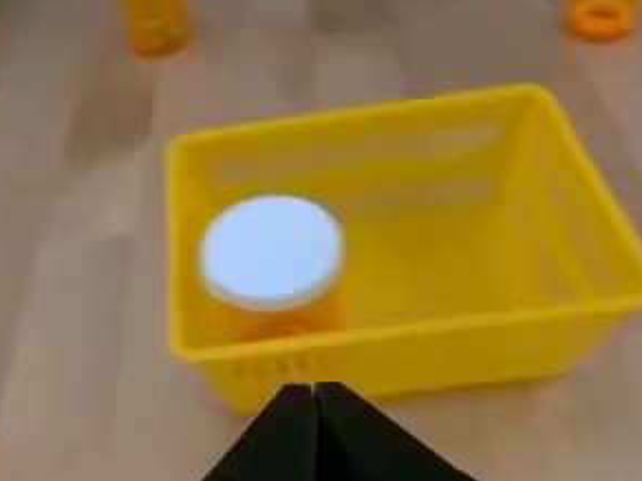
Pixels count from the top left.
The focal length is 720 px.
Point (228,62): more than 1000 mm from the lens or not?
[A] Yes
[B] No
B
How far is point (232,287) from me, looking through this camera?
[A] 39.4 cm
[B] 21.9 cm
B
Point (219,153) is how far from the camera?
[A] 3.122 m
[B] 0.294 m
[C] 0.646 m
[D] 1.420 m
B
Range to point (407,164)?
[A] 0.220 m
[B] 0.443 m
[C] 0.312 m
C
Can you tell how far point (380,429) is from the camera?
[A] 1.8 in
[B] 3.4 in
B
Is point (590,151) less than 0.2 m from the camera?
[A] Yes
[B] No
B
